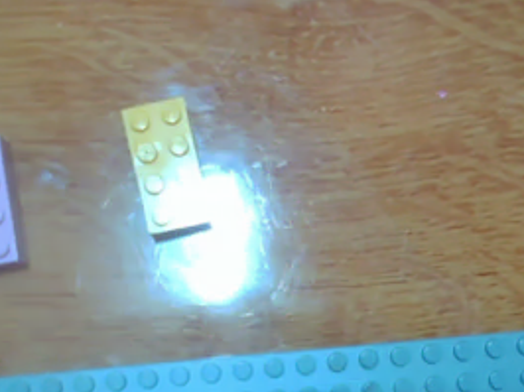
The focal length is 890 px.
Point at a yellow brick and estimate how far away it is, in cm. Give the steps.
Pixel: (156, 123)
Opposite edges: (152, 102), (181, 231)
Size in pixels = √((181 - 152)² + (231 - 102)²) = 132 px
Actual size ≈ 3.3 cm
Distance = focal length · actual size / size in pixels = 890 · 3.3 / 132 = 22.2 cm
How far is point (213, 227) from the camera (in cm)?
22.8
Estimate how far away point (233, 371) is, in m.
0.22
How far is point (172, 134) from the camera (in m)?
0.22
